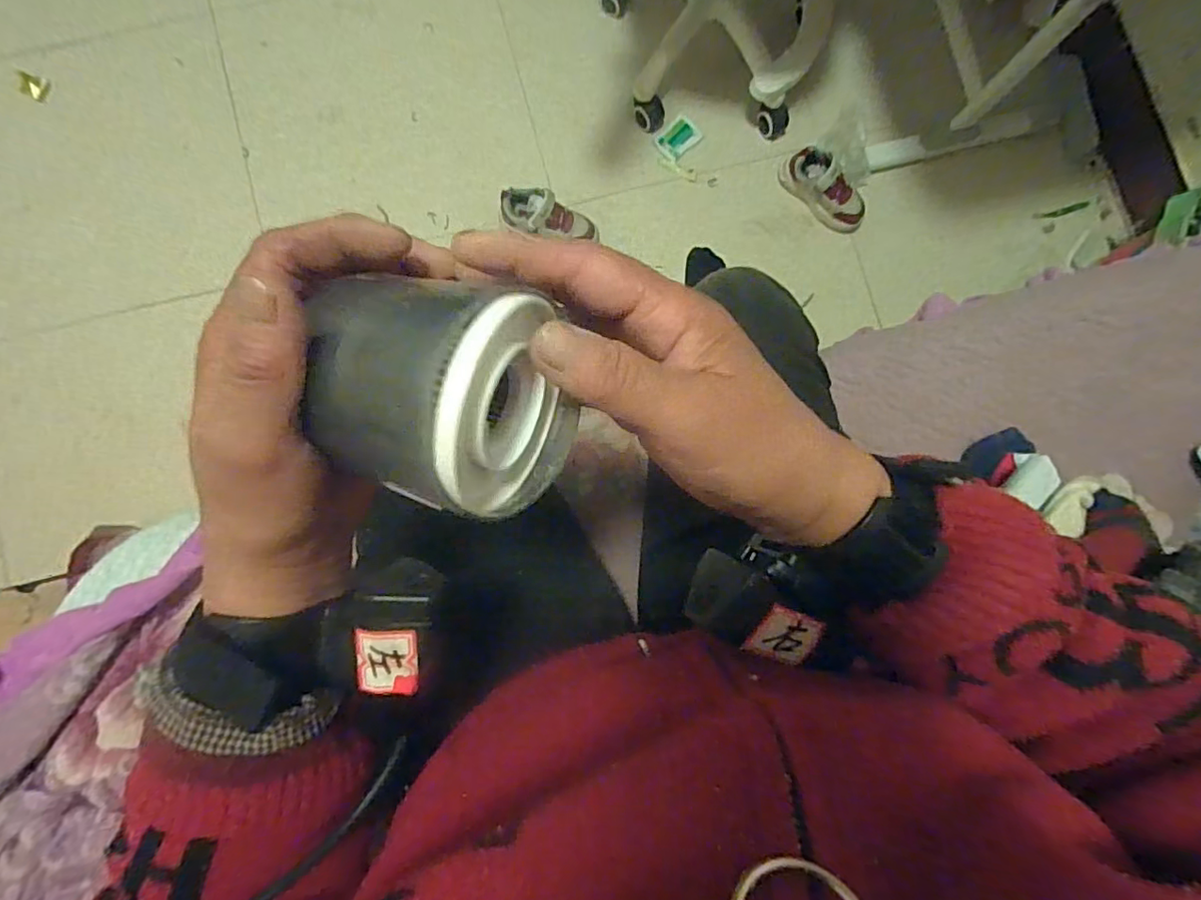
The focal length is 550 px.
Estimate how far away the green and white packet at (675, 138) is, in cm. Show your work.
Edge pixels: (660, 152), (694, 124)
Physical span across the view ≈ 9.5 cm
Span in pixels = √((694 − 660)² + (152 − 124)²) = 44 px
Depth = focal length × physical span / span in pixels = 550 × 9.5 / 44 = 118.8 cm
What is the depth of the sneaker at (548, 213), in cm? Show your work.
Edge pixels: (500, 215), (595, 225)
Physical span across the view ≈ 19.3 cm
Span in pixels = √((595 − 500)² + (225 − 215)²) = 96 px
Depth = focal length × physical span / span in pixels = 550 × 19.3 / 96 = 110.6 cm
